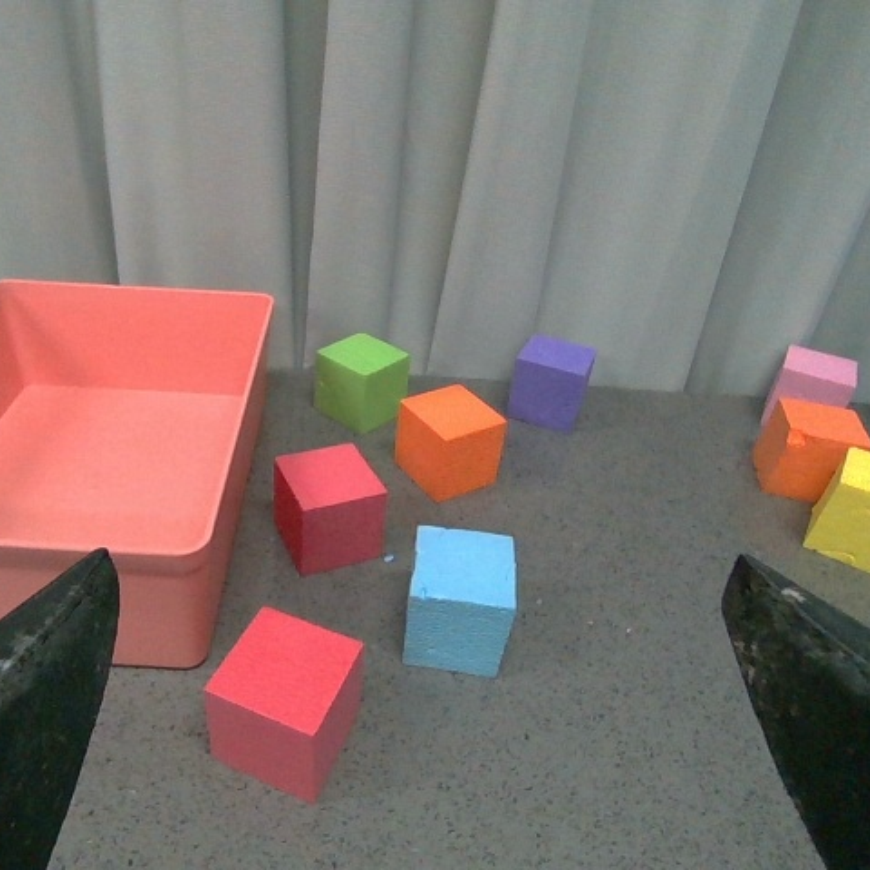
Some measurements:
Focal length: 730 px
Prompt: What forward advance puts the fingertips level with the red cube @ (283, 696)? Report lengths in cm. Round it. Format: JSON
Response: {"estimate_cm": 16}

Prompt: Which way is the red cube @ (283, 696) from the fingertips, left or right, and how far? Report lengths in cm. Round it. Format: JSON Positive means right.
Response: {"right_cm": -4}

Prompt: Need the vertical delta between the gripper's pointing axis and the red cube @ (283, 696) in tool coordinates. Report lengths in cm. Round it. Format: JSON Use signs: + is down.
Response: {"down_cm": 21}

